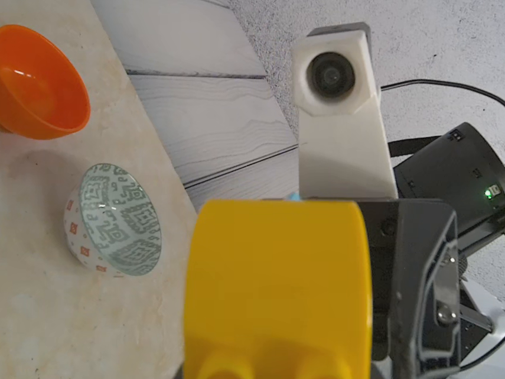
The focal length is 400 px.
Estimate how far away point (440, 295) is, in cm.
15.9
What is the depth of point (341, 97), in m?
0.174
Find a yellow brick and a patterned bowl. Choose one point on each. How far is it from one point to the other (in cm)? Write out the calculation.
Yellow brick: pixel (274, 322), depth ≈ 6.9 cm
Patterned bowl: pixel (116, 221), depth ≈ 44.7 cm
Offset across the image ≈ 17.9 cm
Depth offset = 44.7 - 6.9 = 37.8 cm
Distance = √(offset across the image² + depth offset²) = √(17.9² + 37.8²) = 41.8 cm
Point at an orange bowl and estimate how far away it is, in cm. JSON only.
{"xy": [32, 82], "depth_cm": 41.4}
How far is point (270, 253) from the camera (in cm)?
7.2
